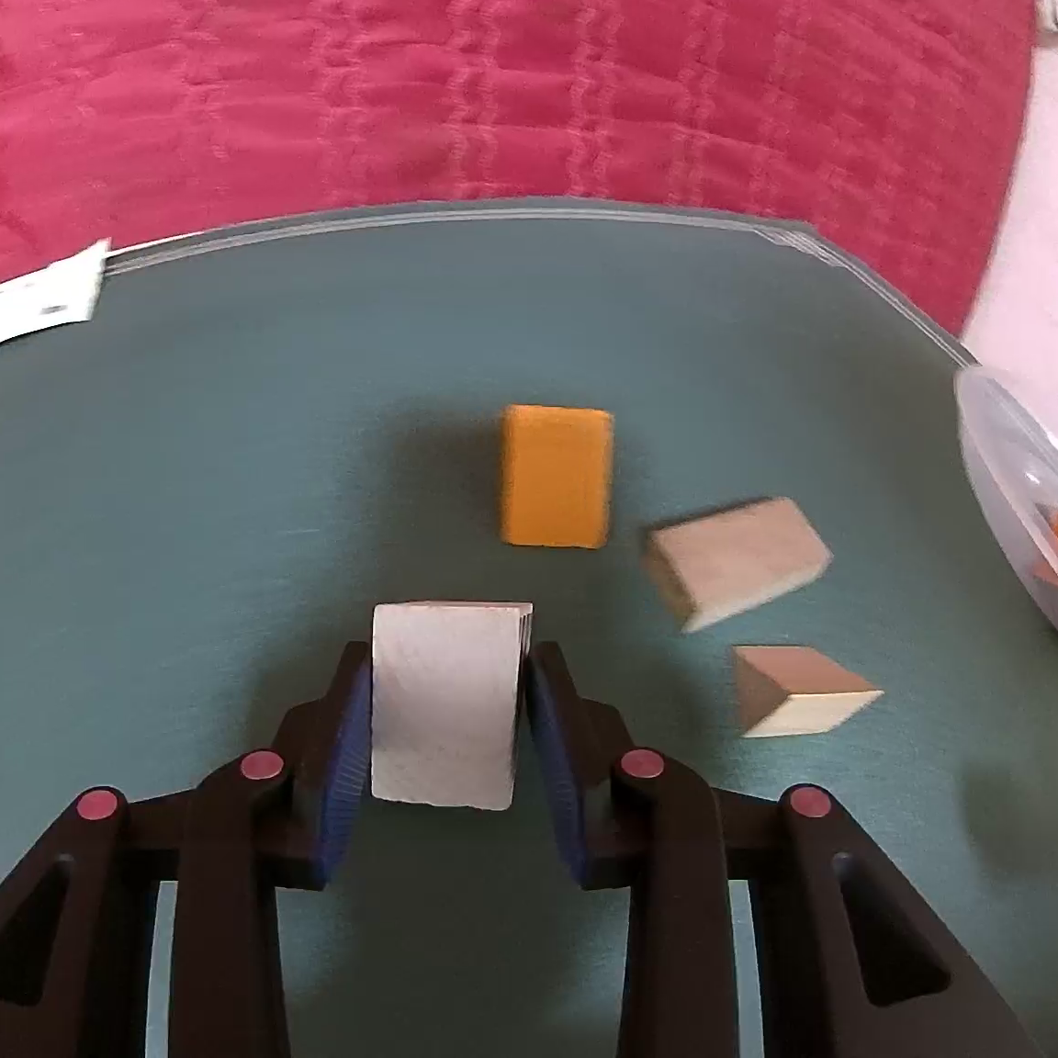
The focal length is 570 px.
To be at the white block located at 445,705, must the orange block located at 556,476 go farther from the camera or closer to it?
Answer: closer
To get to the white paper card, must the white block located at 445,705 move right or left in the picture?
Answer: left
If the orange block located at 556,476 were picked up and set down at the white paper card, which way would it have moved across the image: left or right?
Answer: left
With fingers that open to 2 centimetres, is the orange block located at 556,476 narrow enough for the gripper to close around it?
Answer: no
In the image, is the white paper card up or down from the orange block located at 556,476?
Answer: up
Should the white paper card go down or up in the frame in order to reach the white block located at 445,705?
Answer: down
